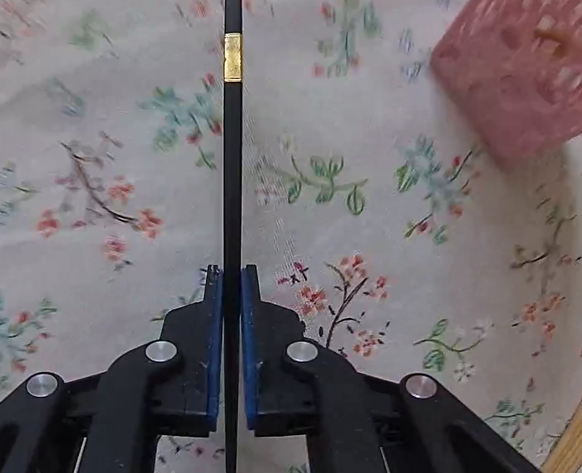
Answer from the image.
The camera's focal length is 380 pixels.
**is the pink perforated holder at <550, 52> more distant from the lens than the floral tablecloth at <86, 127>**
No

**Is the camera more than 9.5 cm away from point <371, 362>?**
Yes

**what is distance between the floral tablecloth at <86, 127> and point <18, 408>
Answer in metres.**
Straight-line distance, the floral tablecloth at <86, 127> to point <18, 408>: 0.133 m.

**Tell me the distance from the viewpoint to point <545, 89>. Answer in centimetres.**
Seen from the camera, point <545, 89> lies at a depth of 13.4 cm.

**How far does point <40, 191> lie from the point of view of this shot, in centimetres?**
The camera is separated from point <40, 191> by 14.2 cm.

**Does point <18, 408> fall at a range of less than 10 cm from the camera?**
Yes

